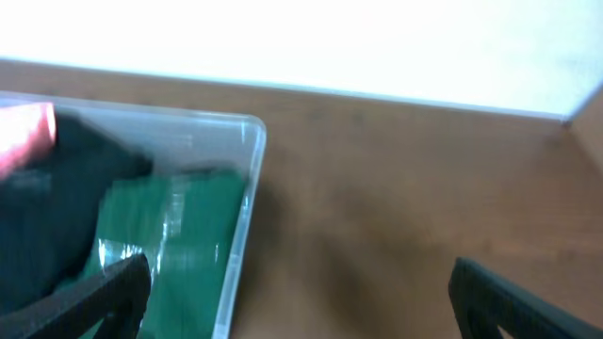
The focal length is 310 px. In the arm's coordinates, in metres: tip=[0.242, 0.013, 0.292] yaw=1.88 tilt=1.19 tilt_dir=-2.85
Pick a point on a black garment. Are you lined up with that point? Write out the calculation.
Black garment: pixel (51, 192)
Spot straight below the gripper: below the image
Offset right in the image ≈ -0.230 m
Offset up in the image ≈ 0.138 m
Image right, in the arm's axes = (cos(yaw), sin(yaw)) = (cos(1.88), sin(1.88)) = (-0.304, 0.953)
Image up, in the arm's axes = (-sin(yaw), cos(yaw)) = (-0.953, -0.304)
Move = offset right × image right + offset up × image up = -0.230 × (-0.304, 0.953) + 0.138 × (-0.953, -0.304) = (-0.062, -0.261) m
New position = tip + move = (0.242, 0.013) + (-0.062, -0.261) = (0.180, -0.248) m
Distance to move = √((-0.062)² + (-0.261)²) = 0.268 m
Lined up (within 0.02 m)? 0.268 ≥ 0.02, so no
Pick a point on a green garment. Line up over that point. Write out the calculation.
Green garment: pixel (168, 217)
Spot straight below the gripper: below the image
Offset right in the image ≈ -0.115 m
Offset up in the image ≈ 0.119 m
Image right, in the arm's axes = (cos(yaw), sin(yaw)) = (cos(1.88), sin(1.88)) = (-0.304, 0.953)
Image up, in the arm's axes = (-sin(yaw), cos(yaw)) = (-0.953, -0.304)
Move = offset right × image right + offset up × image up = -0.115 × (-0.304, 0.953) + 0.119 × (-0.953, -0.304) = (-0.078, -0.146) m
New position = tip + move = (0.242, 0.013) + (-0.078, -0.146) = (0.164, -0.133) m
Distance to move = √((-0.078)² + (-0.146)²) = 0.166 m
Lined up already (within 0.02 m)? 0.166 ≥ 0.02, so no
